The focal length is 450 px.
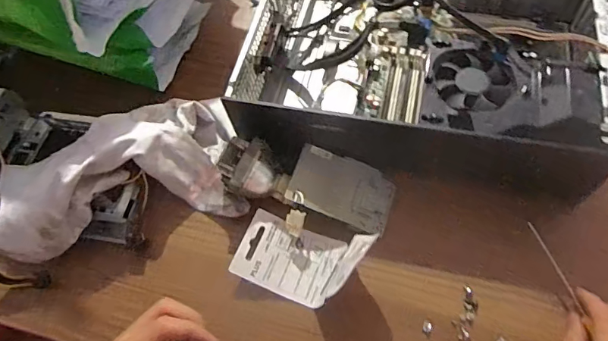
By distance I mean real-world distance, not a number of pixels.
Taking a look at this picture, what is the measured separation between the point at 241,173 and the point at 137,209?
0.13 meters

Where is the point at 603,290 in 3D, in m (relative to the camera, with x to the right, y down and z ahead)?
(0.288, 0.115, 0.422)

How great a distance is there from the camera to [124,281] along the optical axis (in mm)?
477

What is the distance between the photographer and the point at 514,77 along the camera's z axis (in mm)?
443

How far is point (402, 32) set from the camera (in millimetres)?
558

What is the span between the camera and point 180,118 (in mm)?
500

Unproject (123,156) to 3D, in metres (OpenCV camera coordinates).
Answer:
(-0.177, -0.015, 0.448)

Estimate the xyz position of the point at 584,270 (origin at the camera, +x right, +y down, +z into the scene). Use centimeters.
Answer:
(27.8, 9.9, 43.5)

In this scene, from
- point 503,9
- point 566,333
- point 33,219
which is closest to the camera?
point 566,333

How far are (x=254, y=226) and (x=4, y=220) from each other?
0.24 meters

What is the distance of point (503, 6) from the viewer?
0.55 m

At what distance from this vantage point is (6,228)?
448 millimetres

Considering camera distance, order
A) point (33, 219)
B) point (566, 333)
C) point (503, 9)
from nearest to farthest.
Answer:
point (566, 333) → point (33, 219) → point (503, 9)

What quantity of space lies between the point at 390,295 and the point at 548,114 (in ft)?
0.75

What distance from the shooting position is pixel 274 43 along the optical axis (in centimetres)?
51.7

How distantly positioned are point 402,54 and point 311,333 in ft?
1.09

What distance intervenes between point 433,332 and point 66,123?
1.450ft

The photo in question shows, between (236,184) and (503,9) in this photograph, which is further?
(503,9)

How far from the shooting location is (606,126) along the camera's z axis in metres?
0.38

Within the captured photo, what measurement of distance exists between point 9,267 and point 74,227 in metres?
0.07

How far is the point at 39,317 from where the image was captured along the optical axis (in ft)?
1.57

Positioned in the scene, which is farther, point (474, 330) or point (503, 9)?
point (503, 9)

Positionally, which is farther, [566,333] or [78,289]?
[78,289]
